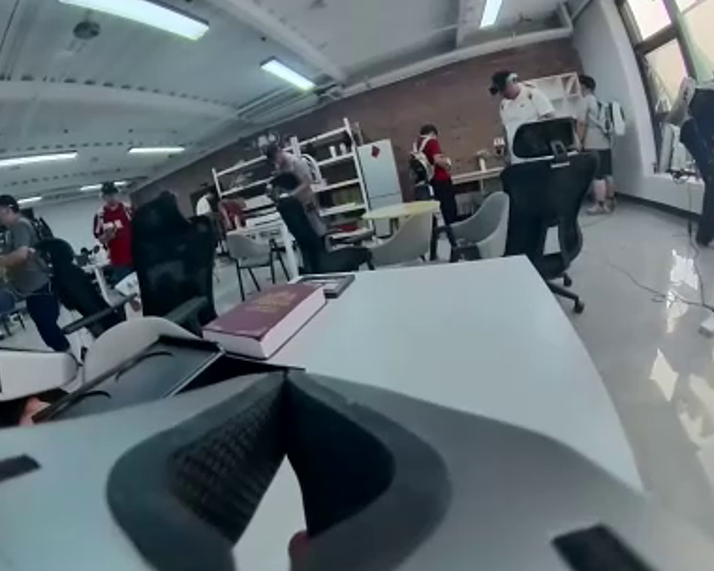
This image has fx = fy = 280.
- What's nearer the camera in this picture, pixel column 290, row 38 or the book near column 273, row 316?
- the book near column 273, row 316
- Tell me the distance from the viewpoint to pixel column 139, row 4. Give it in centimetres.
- I'd say 88.2 centimetres.
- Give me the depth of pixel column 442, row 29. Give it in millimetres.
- It's roughly 2873 millimetres from the lens.
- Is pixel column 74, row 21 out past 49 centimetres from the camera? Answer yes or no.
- yes
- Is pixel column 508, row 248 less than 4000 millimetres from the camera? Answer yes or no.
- yes
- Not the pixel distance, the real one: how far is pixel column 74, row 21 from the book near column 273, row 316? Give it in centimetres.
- Roughly 284.1 centimetres.
